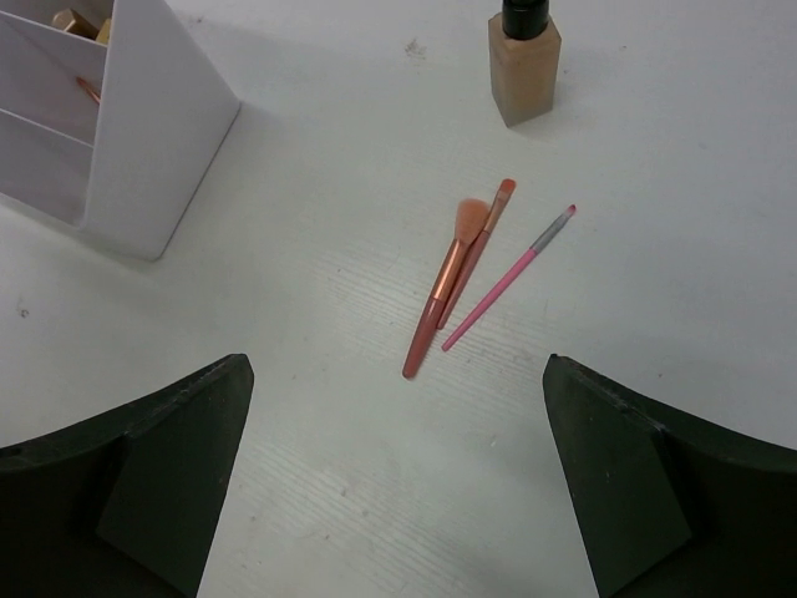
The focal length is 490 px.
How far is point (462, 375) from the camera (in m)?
0.289
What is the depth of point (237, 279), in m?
0.338
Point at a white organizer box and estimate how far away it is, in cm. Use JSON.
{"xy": [115, 168], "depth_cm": 29.0}
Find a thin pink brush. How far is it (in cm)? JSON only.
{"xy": [552, 231], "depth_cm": 29.6}
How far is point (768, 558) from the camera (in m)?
0.059
